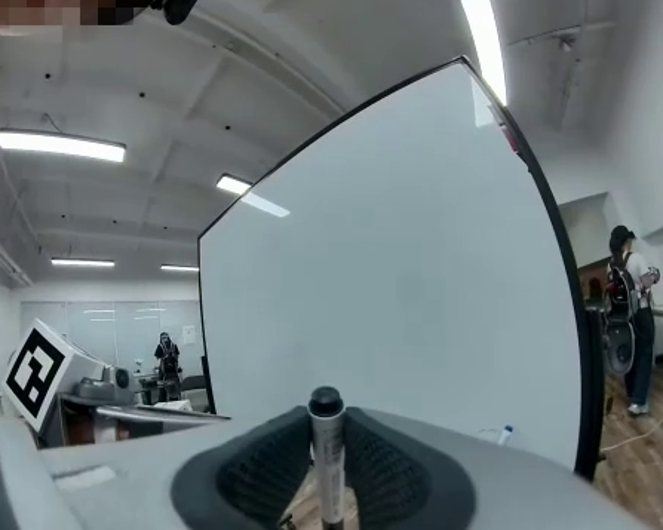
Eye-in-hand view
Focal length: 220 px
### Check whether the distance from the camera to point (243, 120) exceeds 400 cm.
No

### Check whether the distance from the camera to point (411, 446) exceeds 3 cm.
Yes

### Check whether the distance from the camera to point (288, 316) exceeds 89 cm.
No

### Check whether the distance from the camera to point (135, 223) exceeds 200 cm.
Yes

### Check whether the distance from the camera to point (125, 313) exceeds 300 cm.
Yes

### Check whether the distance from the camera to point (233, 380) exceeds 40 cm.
Yes

